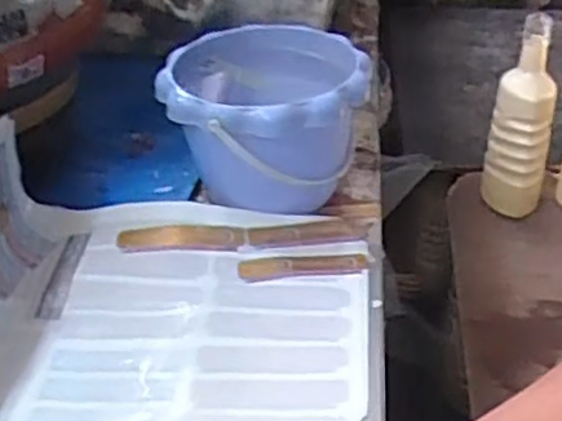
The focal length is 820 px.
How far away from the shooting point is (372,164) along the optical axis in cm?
69.6

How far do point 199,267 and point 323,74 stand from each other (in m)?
0.192

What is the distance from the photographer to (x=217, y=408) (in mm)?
477

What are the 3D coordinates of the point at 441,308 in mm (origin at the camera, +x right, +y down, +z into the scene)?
(228, 139, 1154)

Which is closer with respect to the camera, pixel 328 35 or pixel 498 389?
pixel 328 35

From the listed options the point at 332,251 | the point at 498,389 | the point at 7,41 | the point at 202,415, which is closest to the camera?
the point at 202,415

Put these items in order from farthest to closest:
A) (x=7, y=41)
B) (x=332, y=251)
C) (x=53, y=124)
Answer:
(x=53, y=124)
(x=332, y=251)
(x=7, y=41)

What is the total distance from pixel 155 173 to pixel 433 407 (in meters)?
0.601

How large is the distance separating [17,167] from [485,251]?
620mm

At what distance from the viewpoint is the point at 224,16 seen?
820mm

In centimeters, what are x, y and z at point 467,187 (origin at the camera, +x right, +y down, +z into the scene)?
(26.8, -3.2, 117.3)

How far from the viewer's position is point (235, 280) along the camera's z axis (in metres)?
0.572

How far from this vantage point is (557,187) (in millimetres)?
1141

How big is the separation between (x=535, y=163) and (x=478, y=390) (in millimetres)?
356

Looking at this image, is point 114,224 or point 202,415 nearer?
point 202,415

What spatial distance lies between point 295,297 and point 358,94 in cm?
15.3

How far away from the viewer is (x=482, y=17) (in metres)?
1.781

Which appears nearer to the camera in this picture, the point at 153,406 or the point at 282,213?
the point at 153,406

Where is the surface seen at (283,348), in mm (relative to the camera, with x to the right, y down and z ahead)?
(2, 87, 514)

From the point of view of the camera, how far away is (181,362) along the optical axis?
20.09 inches

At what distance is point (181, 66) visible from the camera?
2.101 feet

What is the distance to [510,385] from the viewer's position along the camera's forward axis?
82.8 centimetres

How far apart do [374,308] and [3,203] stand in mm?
266
